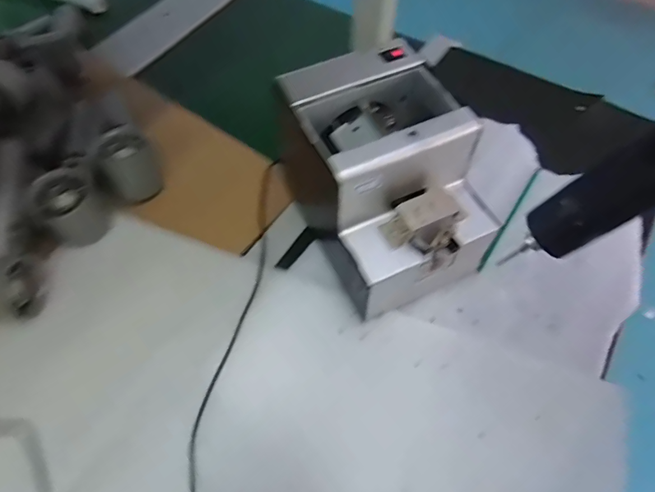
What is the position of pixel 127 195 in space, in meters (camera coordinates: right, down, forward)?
(-0.206, -0.052, 0.462)

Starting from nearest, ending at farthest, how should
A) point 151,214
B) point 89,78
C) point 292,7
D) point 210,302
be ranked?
point 210,302
point 151,214
point 89,78
point 292,7

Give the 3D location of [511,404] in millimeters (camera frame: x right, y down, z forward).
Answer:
(146, 126, 358)

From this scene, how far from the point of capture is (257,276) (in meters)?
0.423

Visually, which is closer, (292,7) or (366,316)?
(366,316)

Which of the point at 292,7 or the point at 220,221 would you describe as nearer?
the point at 220,221

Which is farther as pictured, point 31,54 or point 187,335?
point 31,54

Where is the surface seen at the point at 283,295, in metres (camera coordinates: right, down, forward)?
(-0.040, 0.045, 0.410)

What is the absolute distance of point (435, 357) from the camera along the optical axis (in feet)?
1.261

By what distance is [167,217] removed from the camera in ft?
1.577

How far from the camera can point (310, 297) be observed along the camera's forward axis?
408mm

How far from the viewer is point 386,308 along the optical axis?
408 millimetres

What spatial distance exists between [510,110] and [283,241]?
0.418 meters

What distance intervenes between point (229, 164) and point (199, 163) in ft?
0.105

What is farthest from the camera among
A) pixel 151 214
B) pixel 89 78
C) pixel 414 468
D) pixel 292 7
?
pixel 292 7

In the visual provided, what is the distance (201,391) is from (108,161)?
245mm

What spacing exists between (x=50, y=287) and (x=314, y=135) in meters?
0.281

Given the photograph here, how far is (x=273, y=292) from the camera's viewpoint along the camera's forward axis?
41.1 centimetres

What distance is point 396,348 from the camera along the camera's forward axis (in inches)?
15.39

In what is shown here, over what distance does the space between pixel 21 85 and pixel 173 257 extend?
0.252 metres

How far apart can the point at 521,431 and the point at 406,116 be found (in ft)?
0.941

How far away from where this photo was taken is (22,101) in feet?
1.485

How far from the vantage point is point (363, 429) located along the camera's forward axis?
1.230 feet
